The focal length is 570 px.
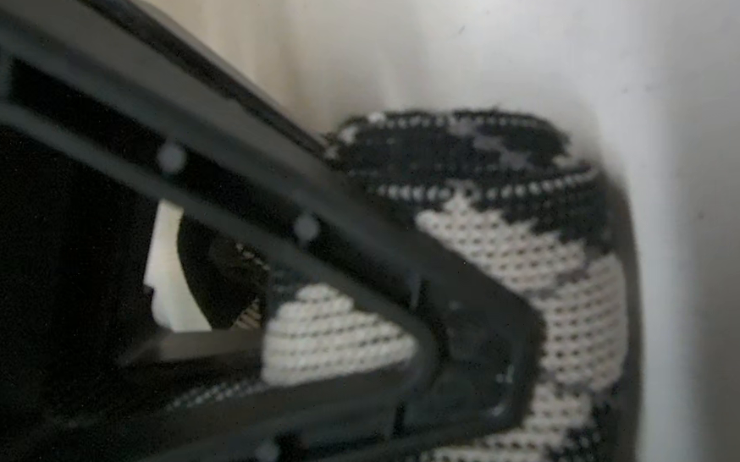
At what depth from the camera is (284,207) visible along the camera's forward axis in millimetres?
72

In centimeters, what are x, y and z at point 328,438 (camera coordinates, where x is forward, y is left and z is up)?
(7.7, 0.4, -2.4)

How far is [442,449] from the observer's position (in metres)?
0.071

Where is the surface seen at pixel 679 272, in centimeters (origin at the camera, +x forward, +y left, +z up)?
(7.4, -4.4, -0.6)

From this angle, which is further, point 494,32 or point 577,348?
point 494,32

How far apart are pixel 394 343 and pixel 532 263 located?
2.0 cm

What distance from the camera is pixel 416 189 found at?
0.235ft

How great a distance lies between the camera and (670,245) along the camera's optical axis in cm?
7.5

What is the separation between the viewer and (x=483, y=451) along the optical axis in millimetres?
70

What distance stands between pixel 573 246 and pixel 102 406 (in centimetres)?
6.4

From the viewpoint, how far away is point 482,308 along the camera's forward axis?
0.221 ft

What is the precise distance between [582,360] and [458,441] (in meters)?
0.018

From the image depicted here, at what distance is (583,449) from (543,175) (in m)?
0.032

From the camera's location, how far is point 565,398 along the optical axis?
6.9 cm

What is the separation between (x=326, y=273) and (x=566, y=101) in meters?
0.044

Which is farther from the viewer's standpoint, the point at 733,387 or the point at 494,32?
the point at 494,32

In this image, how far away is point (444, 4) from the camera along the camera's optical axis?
0.103 m

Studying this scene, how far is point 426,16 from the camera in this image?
0.357ft

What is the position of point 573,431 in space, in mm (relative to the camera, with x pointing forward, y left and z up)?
(69, -25, -23)

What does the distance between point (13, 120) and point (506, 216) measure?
0.051 meters
